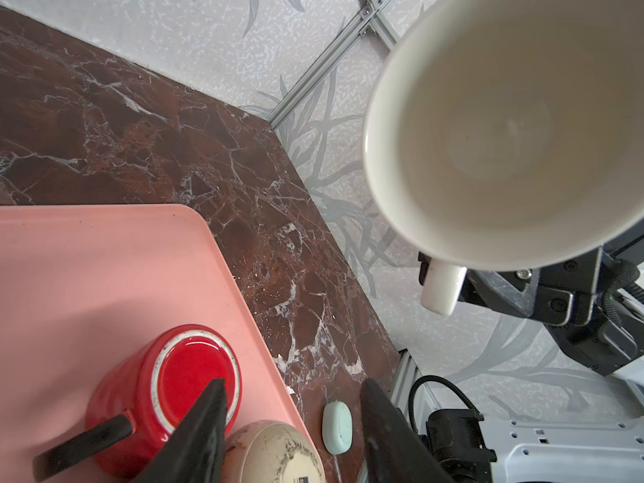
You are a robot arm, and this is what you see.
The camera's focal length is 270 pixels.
Next, the distance between the spot at (254, 363) and the spot at (318, 105).
A. 22.3 cm
B. 38.9 cm
C. 12.7 cm
D. 68.0 cm
Answer: D
In this picture, how far from the camera is the spot at (185, 87)?
A. 231.0 cm
B. 109.9 cm
C. 52.2 cm
Answer: C
At what distance from the camera does the spot at (318, 105) appear?
A. 51.5 cm
B. 118.4 cm
C. 78.1 cm
D. 33.9 cm
Answer: C
Work out whether the spot at (14, 181) or the spot at (89, 448) is the more distant one.
A. the spot at (14, 181)
B. the spot at (89, 448)
Answer: A
Camera distance of the spot at (405, 316)?
A. 156.3 cm
B. 74.5 cm
C. 328.1 cm
D. 688.3 cm
Answer: B
Tell me the distance from the camera to the spot at (254, 363).
A. 55.9 cm
B. 33.7 cm
C. 20.3 cm
Answer: B
Compute the depth of the spot at (11, 298) in camera coordinates.
A. 51.0 cm
B. 30.7 cm
C. 18.5 cm
Answer: C
